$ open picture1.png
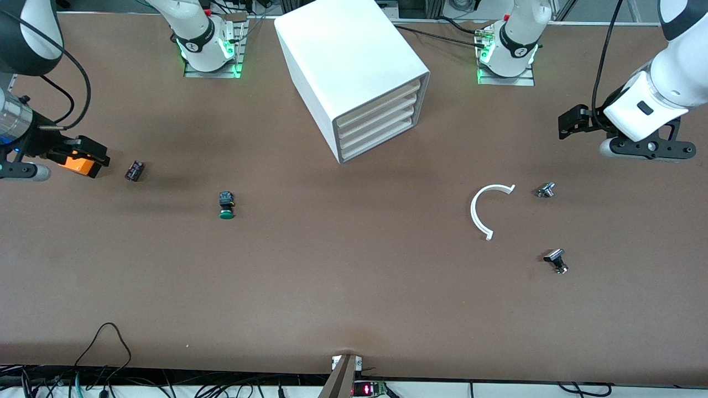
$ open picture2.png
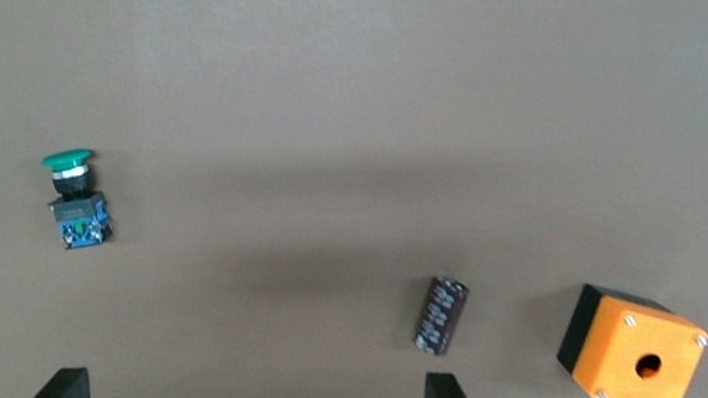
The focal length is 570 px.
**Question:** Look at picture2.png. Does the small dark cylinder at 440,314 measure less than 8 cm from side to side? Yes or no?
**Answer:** yes

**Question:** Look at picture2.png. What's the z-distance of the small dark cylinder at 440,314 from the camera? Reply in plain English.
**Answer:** The small dark cylinder at 440,314 is at a depth of 48.1 cm.

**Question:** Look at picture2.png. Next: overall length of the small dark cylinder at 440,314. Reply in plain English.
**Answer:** The physical length of the small dark cylinder at 440,314 comes to roughly 6.6 cm.

